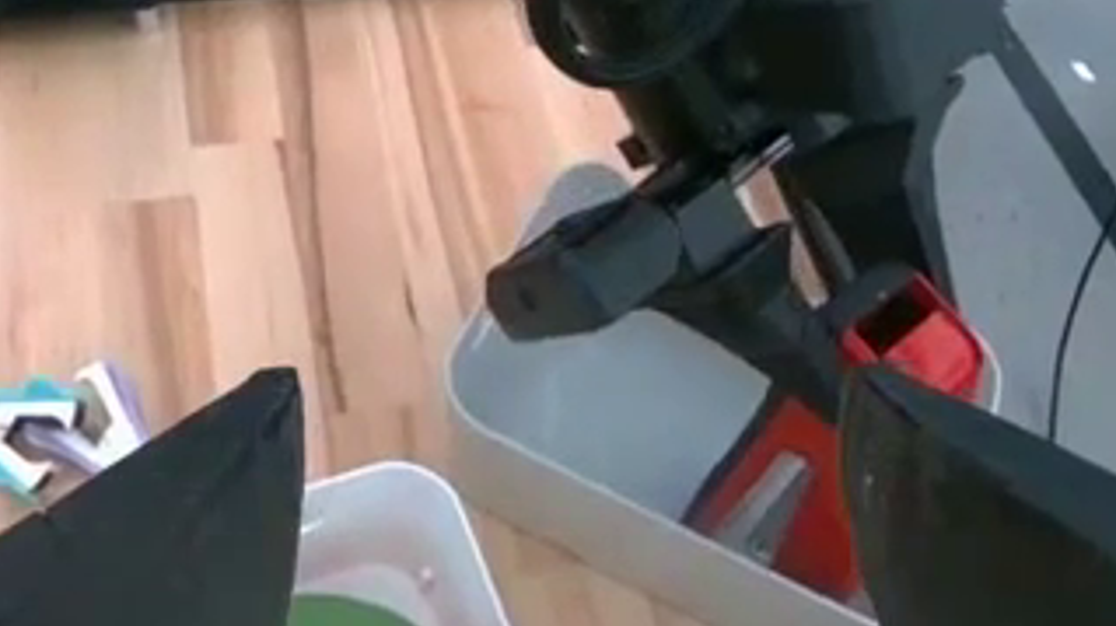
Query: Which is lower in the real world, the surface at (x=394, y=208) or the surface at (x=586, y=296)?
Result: the surface at (x=394, y=208)
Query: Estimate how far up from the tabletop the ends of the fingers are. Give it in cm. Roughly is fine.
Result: approximately 35 cm
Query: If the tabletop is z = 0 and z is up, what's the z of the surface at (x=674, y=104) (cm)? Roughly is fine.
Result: approximately 23 cm
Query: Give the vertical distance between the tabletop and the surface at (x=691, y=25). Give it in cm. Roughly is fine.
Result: approximately 25 cm
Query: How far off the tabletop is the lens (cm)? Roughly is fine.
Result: approximately 45 cm
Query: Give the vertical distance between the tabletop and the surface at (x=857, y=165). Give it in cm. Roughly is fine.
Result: approximately 20 cm
